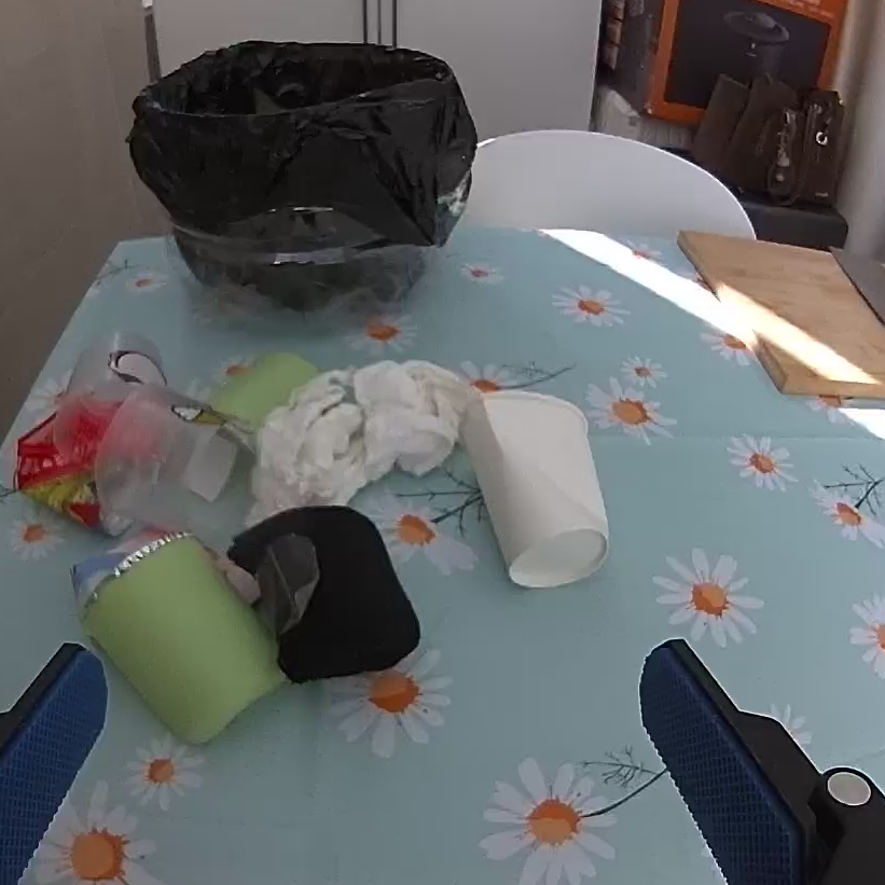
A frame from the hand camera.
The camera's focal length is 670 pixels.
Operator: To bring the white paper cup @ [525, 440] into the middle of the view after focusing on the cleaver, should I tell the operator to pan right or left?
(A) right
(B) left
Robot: B
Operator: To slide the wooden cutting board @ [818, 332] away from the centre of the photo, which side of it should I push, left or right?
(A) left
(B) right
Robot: A
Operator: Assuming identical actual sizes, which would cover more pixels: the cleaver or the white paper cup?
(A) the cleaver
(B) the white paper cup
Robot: B
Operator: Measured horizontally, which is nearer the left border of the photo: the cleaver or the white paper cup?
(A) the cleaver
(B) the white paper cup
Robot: B
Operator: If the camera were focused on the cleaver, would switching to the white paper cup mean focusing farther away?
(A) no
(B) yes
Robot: A
